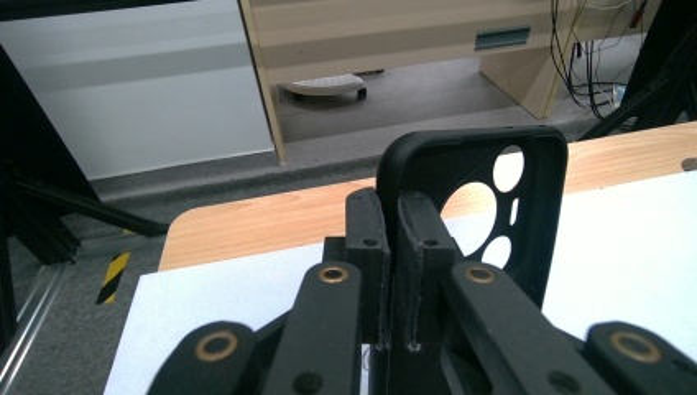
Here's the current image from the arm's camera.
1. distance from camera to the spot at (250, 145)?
138.4 cm or so.
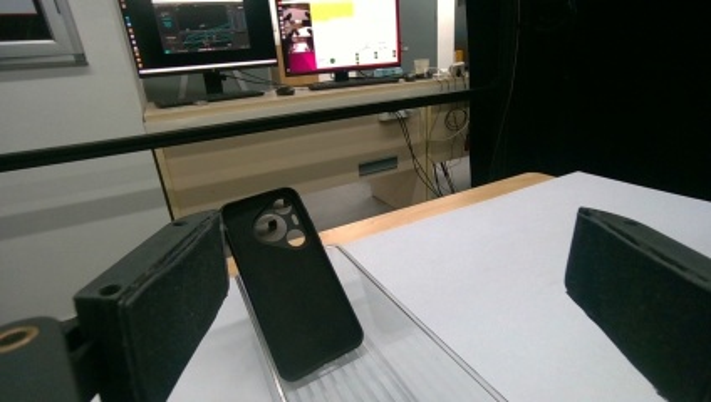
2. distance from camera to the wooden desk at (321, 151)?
158.9 cm or so.
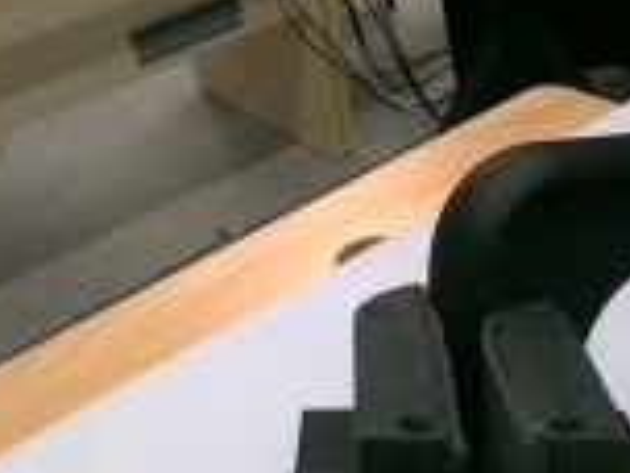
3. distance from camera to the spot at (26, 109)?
149.1 cm or so.
